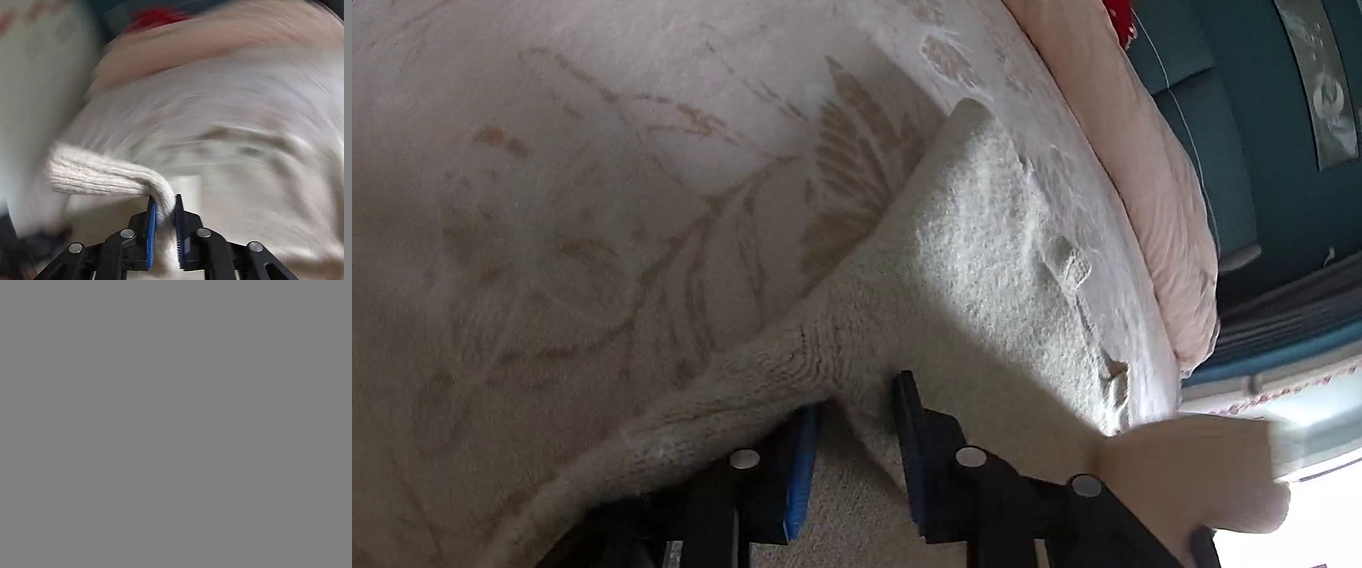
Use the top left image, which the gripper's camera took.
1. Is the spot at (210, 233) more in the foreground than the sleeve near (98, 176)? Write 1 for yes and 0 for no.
1
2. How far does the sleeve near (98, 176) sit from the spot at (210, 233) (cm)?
~8.1 centimetres.
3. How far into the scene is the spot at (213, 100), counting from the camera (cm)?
~36.0 centimetres.
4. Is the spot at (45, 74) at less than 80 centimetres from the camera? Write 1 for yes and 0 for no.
0
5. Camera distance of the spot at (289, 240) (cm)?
~12.1 centimetres.
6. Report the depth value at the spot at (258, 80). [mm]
~364 millimetres.
